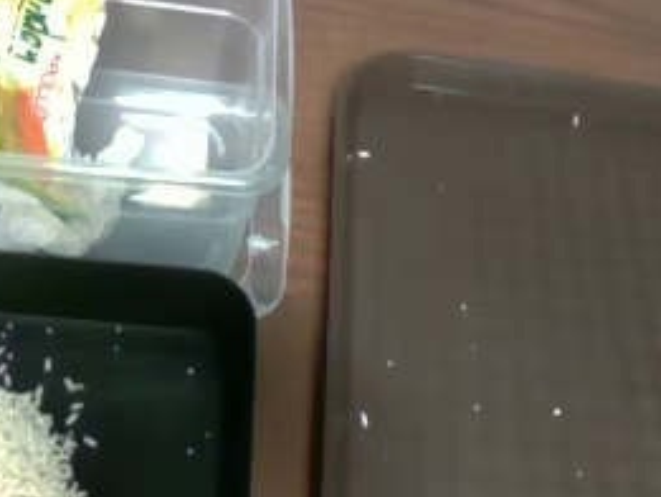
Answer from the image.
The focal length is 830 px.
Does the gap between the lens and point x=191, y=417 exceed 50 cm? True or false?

False.

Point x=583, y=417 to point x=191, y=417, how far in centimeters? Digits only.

18.6

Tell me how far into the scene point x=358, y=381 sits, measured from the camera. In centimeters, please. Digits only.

38.6

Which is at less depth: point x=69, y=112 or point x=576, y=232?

point x=69, y=112

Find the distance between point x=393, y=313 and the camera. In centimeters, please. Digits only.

41.0

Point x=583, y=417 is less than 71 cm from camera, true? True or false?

True.

